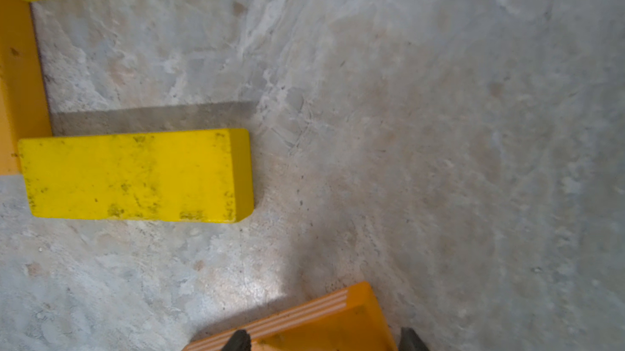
<question>What's the move from fingertips to the orange block located at 312,349, per gripper axis?</question>
<answer>0.3 cm left / 0.4 cm down / 0.1 cm forward</answer>
